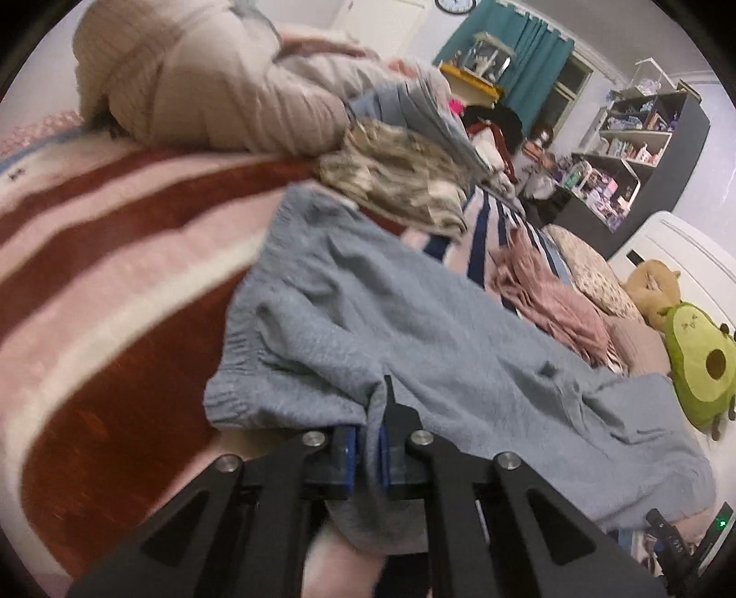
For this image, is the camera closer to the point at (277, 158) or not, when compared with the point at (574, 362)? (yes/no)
no
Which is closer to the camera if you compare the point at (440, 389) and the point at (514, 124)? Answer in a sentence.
In the comparison between the point at (440, 389) and the point at (514, 124), the closer to the camera is the point at (440, 389).
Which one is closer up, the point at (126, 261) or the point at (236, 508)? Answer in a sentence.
In the comparison between the point at (126, 261) and the point at (236, 508), the closer to the camera is the point at (236, 508).
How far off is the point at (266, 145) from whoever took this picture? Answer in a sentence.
The point at (266, 145) appears at a camera distance of 34.1 cm.
